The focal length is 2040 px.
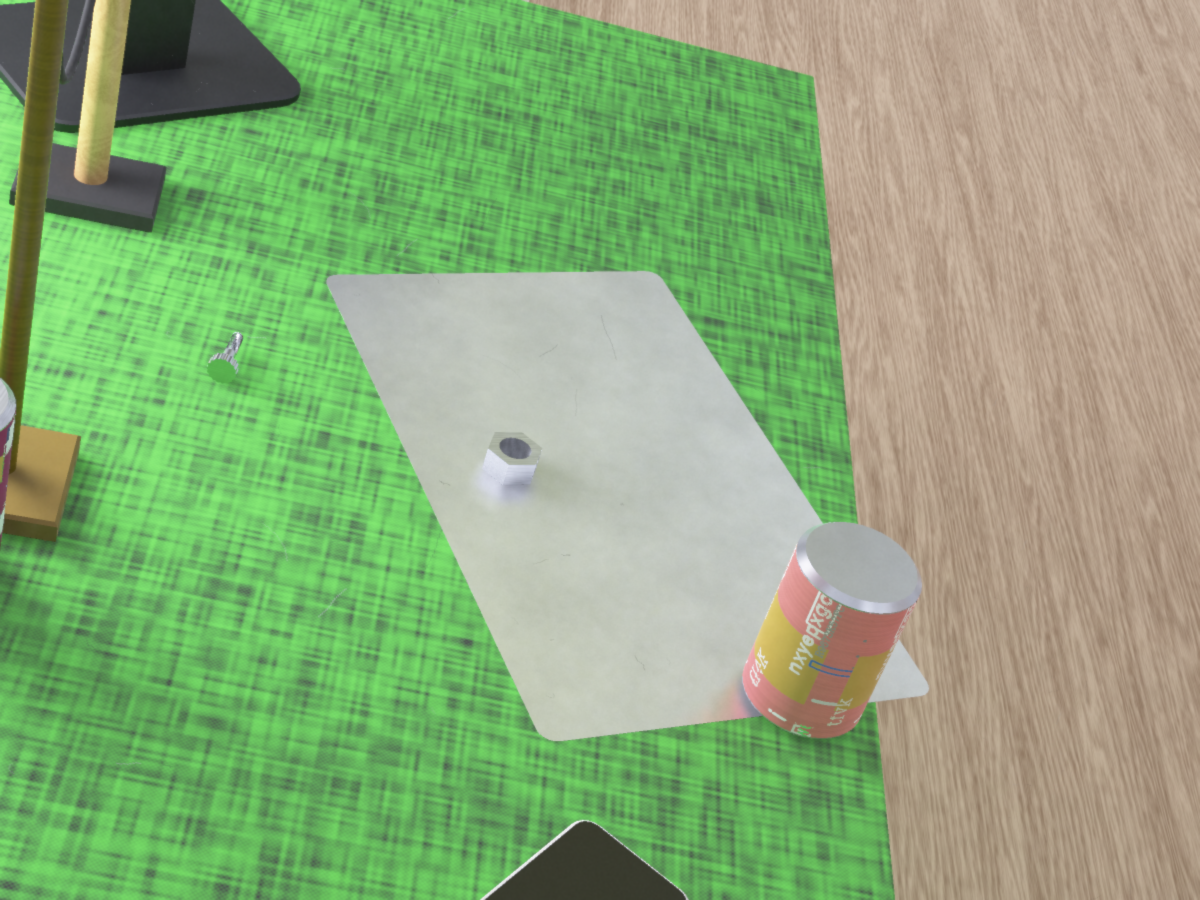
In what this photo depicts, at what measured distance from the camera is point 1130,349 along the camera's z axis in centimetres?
295.0

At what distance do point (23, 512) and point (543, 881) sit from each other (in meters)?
0.360

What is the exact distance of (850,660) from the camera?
3.732 feet

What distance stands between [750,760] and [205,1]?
2.747ft

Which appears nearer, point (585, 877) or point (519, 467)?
point (585, 877)

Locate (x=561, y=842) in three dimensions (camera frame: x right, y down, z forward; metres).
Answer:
(-0.020, 0.204, 1.061)

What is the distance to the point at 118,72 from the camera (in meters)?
1.353

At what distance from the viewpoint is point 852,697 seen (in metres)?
1.160

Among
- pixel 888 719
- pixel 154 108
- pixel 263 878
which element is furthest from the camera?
pixel 888 719

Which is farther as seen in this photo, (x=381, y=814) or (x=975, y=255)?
(x=975, y=255)

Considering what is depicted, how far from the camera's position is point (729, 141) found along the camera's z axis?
5.647 feet

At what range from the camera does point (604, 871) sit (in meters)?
1.053

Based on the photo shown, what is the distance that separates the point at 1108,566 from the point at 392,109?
127.3 cm

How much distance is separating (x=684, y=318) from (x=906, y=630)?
931 millimetres

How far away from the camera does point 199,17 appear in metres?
1.629

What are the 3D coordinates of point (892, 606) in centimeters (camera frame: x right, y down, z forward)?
(16.1, 8.6, 112.0)

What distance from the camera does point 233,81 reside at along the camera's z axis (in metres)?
1.566
